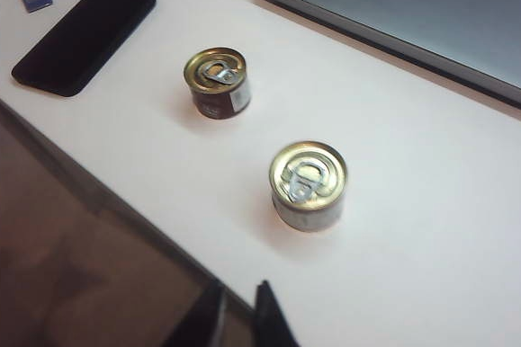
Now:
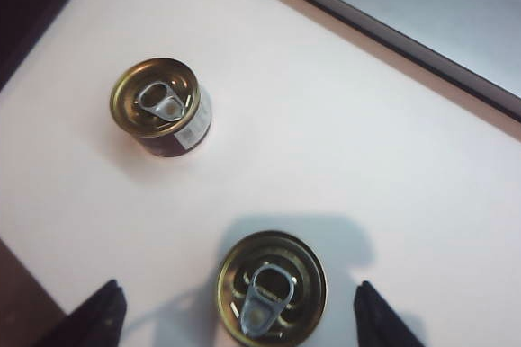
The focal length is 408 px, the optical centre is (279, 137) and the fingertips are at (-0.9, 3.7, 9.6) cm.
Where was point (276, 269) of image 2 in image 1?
[311, 164]
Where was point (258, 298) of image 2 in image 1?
[300, 180]
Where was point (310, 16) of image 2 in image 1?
[317, 30]
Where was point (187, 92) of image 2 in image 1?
[238, 68]
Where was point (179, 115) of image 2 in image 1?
[234, 80]
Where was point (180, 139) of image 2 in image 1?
[232, 100]
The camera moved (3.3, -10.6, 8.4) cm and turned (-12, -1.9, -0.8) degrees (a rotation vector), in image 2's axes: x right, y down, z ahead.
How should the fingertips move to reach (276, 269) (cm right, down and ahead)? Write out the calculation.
Match in image 1: (311, 164)
Lens distortion: small
Without the rotation = (311, 164) rotated by (12, 1.9, 0.8) degrees = (325, 79)
Parallax in y = 79 - 269 = -190 px
Pixels from centre = 79 - 137 = -58 px
Depth = (focal length × move down - pixels from centre × move ahead) / parallax = (408 × (-10.6) - (-58) × 8.4) / (-190) = (-4324.8 - (-487.2)) / (-190) = -3837.6 / (-190) = 20.2 cm
Right of the camera = (x - centre x) × depth / focal length = (276 - 279) × 20.2 / 408 = -0.1 cm
Down from the camera = (y - centre y) × depth / focal length = (269 - 137) × 20.2 / 408 = 6.5 cm
Offset = (right, down, depth) - fingertips = (-0.1, 6.5, 20.2) - (-0.9, 3.7, 9.6) = (0.8, 2.8, 10.6) cm
Between the fingers? no
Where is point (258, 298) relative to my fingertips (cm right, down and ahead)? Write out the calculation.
Match in image 1: (300, 180)
Lens distortion: small
Without the rotation = (300, 180) rotated by (12, 1.9, 0.8) degrees = (314, 95)
Parallax in y = 95 - 298 = -203 px
Pixels from centre = 95 - 137 = -42 px
Depth = (focal length × move down - pixels from centre × move ahead) / parallax = (408 × (-10.6) - (-42) × 8.4) / (-203) = (-4324.8 - (-352.8)) / (-203) = -3972 / (-203) = 19.6 cm
Right of the camera = (x - centre x) × depth / focal length = (258 - 279) × 19.6 / 408 = -1.0 cm
Down from the camera = (y - centre y) × depth / focal length = (298 - 137) × 19.6 / 408 = 7.7 cm
Offset = (right, down, depth) - fingertips = (-1.0, 7.7, 19.6) - (-0.9, 3.7, 9.6) = (-0.1, 4.0, 10.0) cm
Between the fingers? no
